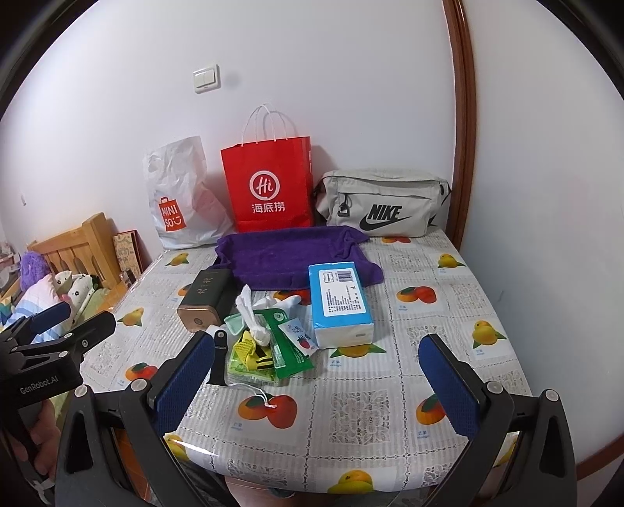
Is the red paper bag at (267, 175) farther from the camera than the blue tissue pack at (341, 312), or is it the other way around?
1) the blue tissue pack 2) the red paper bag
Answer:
2
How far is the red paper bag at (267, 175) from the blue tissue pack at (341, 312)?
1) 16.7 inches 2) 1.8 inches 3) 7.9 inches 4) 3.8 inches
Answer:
1
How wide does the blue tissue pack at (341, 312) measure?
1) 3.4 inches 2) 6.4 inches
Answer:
1
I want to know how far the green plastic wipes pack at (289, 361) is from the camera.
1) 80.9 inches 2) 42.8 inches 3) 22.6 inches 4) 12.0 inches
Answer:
4
